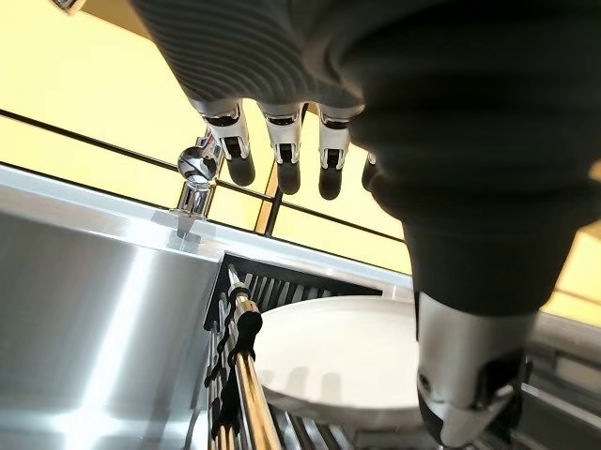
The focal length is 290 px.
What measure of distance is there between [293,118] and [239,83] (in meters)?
0.06

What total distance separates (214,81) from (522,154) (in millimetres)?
74

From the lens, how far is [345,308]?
0.29 m

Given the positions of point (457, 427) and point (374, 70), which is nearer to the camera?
point (374, 70)

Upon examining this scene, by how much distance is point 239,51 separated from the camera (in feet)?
0.22

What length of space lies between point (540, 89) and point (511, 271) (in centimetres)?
3.4

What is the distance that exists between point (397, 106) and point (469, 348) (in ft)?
0.20

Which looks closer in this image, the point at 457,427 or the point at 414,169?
the point at 414,169

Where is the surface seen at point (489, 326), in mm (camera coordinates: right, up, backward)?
(42, -20, -68)

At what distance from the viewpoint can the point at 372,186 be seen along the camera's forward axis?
69 mm

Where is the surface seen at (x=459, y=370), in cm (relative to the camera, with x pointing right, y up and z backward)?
(4.0, -3.4, -7.7)

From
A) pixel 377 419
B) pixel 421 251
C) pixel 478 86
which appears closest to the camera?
pixel 478 86

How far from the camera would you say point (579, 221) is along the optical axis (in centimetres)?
5.5

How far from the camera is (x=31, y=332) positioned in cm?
32.6

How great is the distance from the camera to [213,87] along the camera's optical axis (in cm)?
8.3

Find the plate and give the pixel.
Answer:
(338, 360)

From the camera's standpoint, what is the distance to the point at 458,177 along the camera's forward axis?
0.05 meters

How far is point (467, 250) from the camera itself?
6.0 centimetres
